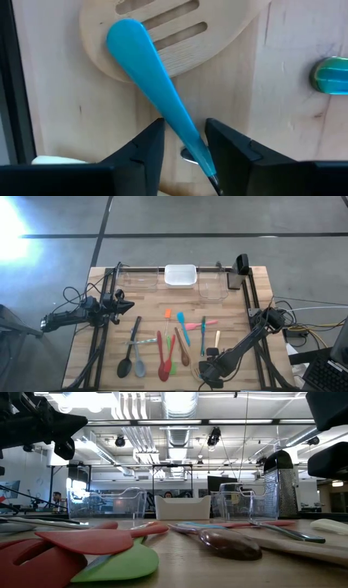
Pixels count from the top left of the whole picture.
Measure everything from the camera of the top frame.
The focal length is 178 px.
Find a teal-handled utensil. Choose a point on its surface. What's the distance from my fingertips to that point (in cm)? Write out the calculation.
Where the fingertips would meet: at (190, 127), depth ≈ 10.9 cm
Teal-handled utensil: at (329, 76), depth ≈ 8.7 cm
Ahead = object depth − fingertip depth = 8.7 − 10.9 = -2.2 cm
Right of the fingertips ≈ 6.7 cm
Down from the fingertips ≈ -2.8 cm
Total distance = √(ahead² + right² + down²) = √((-2.2)² + 6.7² + (-2.8)²) = 7.6 cm
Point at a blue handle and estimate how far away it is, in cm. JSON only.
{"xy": [147, 60], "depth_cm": 8.2}
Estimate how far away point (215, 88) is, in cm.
9.6
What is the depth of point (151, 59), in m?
0.08
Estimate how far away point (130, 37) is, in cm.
8.1
